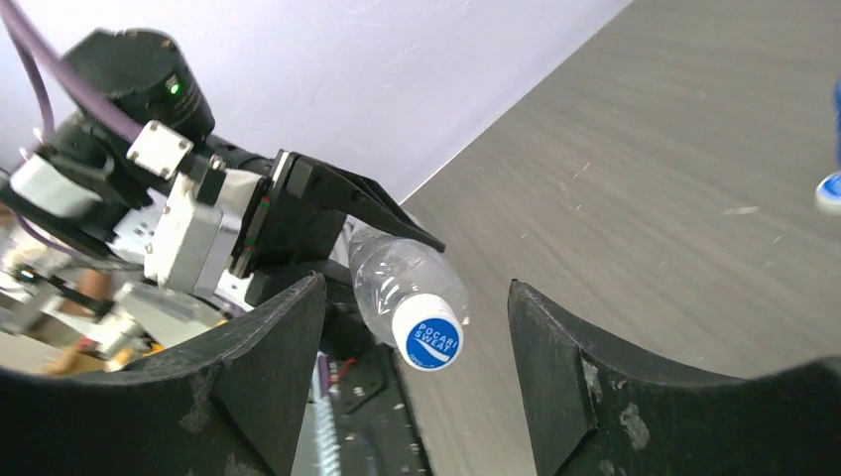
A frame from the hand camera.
Query: For a two-finger grasp, how wide is the cap near column 424, row 324? Roughly is fine.
Result: 1 inch
Query: what is distance of the cap near column 424, row 324 to the camera
Roughly is fine.
Result: 7 inches
Query: Give me the range from the camera to the wider bottle near column 410, row 293. Roughly is fine.
Result: 9 inches
